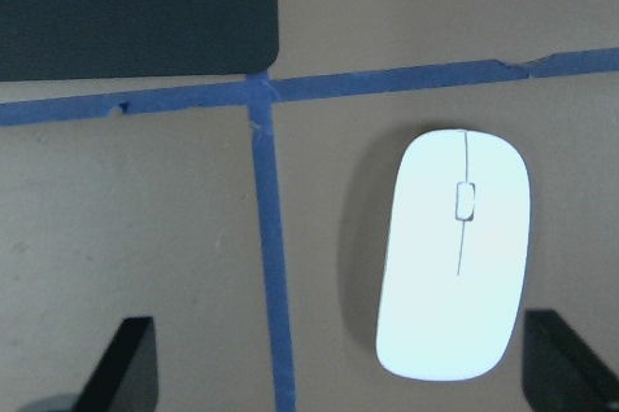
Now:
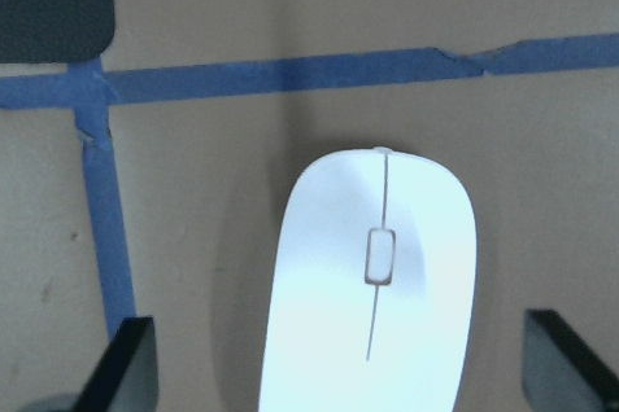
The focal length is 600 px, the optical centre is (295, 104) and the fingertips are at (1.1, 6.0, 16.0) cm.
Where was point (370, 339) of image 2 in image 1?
[460, 260]
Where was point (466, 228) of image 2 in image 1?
[522, 182]
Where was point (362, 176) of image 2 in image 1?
[450, 147]
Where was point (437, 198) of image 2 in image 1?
[502, 161]
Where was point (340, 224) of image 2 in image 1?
[436, 180]
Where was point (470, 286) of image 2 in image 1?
[527, 222]
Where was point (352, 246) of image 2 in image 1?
[445, 195]
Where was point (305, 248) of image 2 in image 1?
[412, 197]
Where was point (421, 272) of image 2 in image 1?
[493, 212]
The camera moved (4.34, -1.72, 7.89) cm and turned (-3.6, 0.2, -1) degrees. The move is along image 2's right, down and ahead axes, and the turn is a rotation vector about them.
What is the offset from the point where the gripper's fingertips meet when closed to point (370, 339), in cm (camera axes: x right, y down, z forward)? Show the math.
Same point in image 1: (460, 260)
Lens distortion: small
Without the rotation = (460, 260) rotated by (3.6, -0.2, 1) degrees = (453, 223)
Parallax in y = 223 - 339 = -116 px
Pixels from centre = 223 - 104 = 119 px
Depth = (focal length * move down - pixels from centre * move ahead) / parallax = (600 * (-1.72) - 119 * 7.89) / (-116) = (-1032 - 938.91) / (-116) = -1970.91 / (-116) = 17.0 cm
Right of the camera = (x - centre x) * depth / focal length = (370 - 295) * 17.0 / 600 = 2.1 cm
Down from the camera = (y - centre y) * depth / focal length = (339 - 104) * 17.0 / 600 = 6.7 cm
Offset = (right, down, depth) - fingertips = (2.1, 6.7, 17.0) - (1.1, 6.0, 16.0) = (1.0, 0.7, 1.0) cm
Between the fingers? maybe
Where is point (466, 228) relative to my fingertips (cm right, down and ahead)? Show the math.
Same point in image 1: (522, 182)
Lens distortion: small
Without the rotation = (522, 182) rotated by (3.6, -0.2, 1) degrees = (517, 148)
Parallax in y = 148 - 228 = -80 px
Pixels from centre = 148 - 104 = 44 px
Depth = (focal length * move down - pixels from centre * move ahead) / parallax = (600 * (-1.72) - 44 * 7.89) / (-80) = (-1032 - 347.16) / (-80) = -1379.16 / (-80) = 17.2 cm
Right of the camera = (x - centre x) * depth / focal length = (466 - 295) * 17.2 / 600 = 4.9 cm
Down from the camera = (y - centre y) * depth / focal length = (228 - 104) * 17.2 / 600 = 3.6 cm
Offset = (right, down, depth) - fingertips = (4.9, 3.6, 17.2) - (1.1, 6.0, 16.0) = (3.8, -2.4, 1.2) cm
Between the fingers? no
